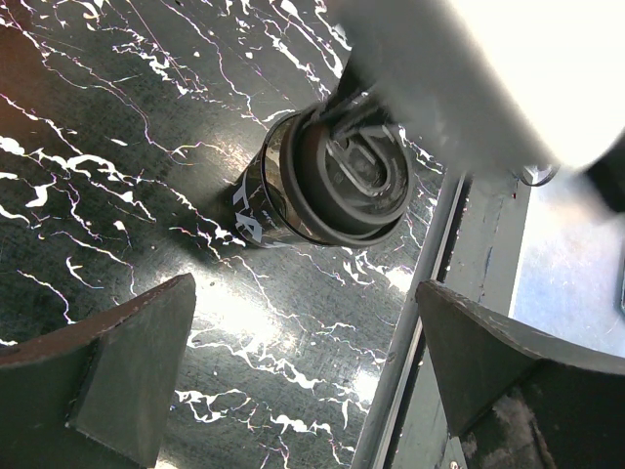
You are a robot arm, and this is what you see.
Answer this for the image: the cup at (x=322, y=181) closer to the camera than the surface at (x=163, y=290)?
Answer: No.
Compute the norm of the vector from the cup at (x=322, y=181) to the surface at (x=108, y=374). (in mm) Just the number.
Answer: 133
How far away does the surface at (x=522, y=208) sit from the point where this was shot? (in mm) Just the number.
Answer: 537
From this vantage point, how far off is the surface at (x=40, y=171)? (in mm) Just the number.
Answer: 238
